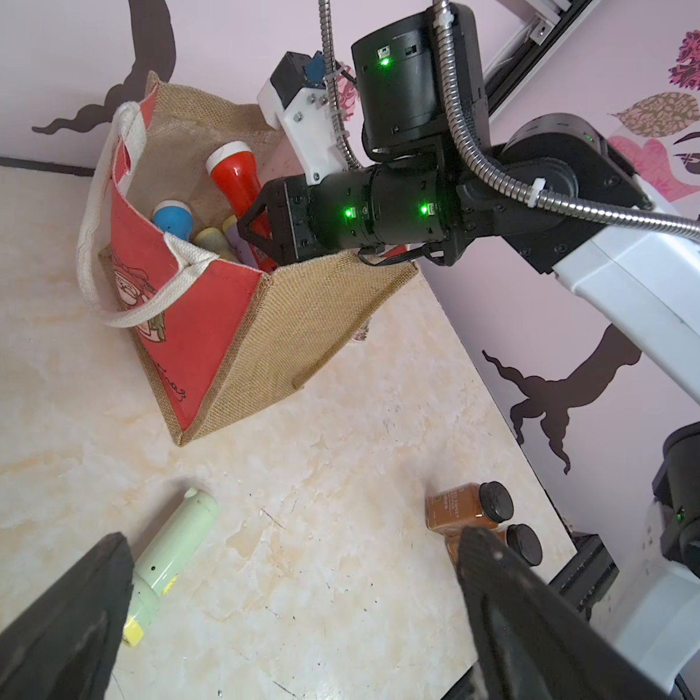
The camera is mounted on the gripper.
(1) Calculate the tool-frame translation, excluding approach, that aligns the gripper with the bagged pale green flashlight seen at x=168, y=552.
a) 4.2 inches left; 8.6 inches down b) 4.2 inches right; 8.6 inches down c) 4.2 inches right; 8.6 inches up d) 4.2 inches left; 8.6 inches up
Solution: a
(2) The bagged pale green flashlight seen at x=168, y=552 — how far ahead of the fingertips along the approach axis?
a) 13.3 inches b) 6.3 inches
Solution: b
